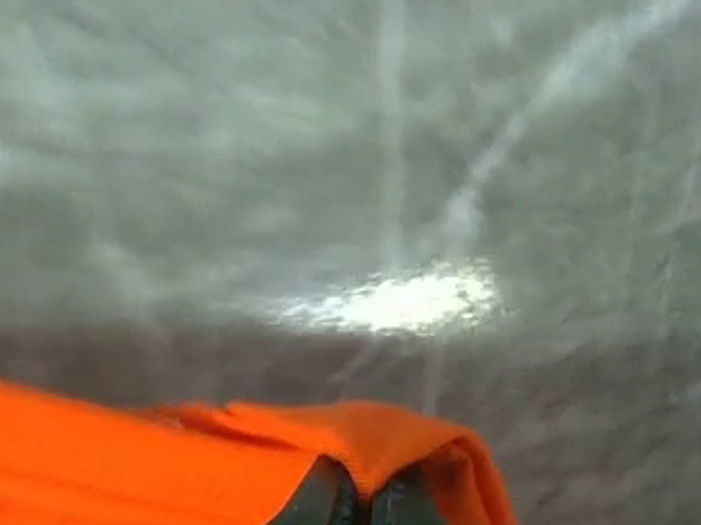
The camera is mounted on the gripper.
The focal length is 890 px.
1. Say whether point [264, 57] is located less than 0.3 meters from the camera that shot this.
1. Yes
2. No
2
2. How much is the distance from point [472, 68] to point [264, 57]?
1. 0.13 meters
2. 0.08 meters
2
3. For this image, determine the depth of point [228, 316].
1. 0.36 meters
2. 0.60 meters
1
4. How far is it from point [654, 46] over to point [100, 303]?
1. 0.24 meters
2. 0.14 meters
1
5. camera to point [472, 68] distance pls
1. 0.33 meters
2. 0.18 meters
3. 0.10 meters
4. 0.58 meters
1
